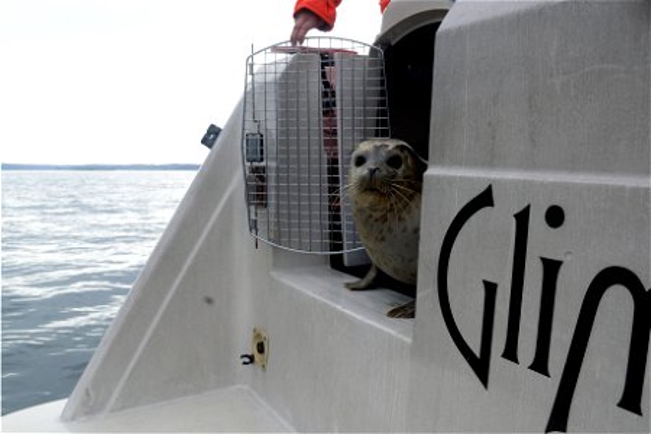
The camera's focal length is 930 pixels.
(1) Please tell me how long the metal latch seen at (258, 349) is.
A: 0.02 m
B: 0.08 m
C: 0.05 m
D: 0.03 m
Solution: B
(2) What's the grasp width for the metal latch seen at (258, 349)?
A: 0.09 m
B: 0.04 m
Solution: B
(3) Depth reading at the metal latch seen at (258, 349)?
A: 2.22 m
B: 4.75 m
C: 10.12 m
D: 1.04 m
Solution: A
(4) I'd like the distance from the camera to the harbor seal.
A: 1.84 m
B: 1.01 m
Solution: A
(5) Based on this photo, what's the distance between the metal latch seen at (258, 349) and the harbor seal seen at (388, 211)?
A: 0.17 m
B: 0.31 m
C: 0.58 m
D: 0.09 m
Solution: C
